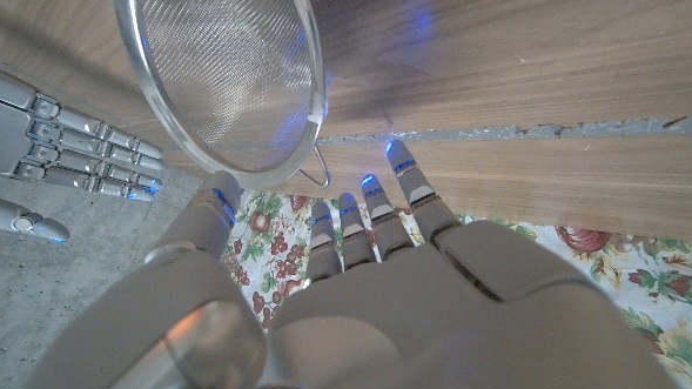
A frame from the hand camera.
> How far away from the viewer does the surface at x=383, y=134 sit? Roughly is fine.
about 29 cm
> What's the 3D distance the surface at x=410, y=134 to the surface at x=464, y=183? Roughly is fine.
about 12 cm
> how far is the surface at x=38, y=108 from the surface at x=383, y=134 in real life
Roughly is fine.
about 34 cm
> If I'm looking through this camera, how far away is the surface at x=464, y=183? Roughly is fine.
about 35 cm
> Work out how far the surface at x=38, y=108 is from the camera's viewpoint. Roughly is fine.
about 27 cm
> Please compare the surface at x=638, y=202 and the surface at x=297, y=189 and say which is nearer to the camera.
the surface at x=638, y=202
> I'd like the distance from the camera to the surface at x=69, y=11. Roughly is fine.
about 24 cm
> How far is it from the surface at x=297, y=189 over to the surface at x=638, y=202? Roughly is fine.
about 57 cm
